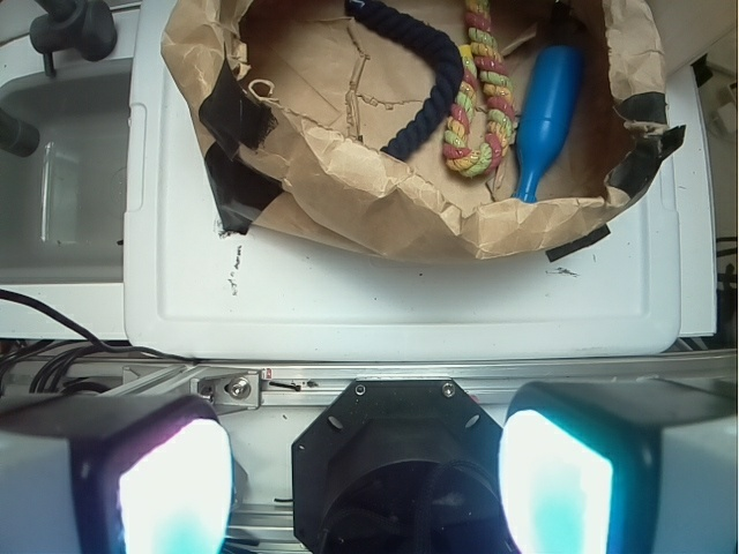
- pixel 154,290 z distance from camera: 27.2 centimetres
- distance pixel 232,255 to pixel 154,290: 6.3 centimetres
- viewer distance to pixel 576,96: 25.0 centimetres
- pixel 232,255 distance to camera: 27.3 centimetres
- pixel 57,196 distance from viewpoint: 28.8 centimetres
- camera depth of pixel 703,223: 27.0 centimetres
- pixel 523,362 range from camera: 26.7 centimetres
